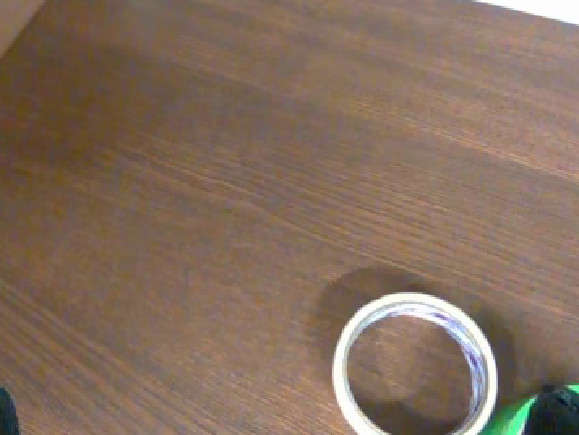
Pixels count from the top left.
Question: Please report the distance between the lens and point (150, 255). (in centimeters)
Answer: 36.6

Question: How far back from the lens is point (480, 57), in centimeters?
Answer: 43.0

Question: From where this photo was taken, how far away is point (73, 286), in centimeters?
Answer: 35.8

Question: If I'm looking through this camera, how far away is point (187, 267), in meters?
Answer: 0.361

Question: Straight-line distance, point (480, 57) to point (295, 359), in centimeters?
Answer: 28.4

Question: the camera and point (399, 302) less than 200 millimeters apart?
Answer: no

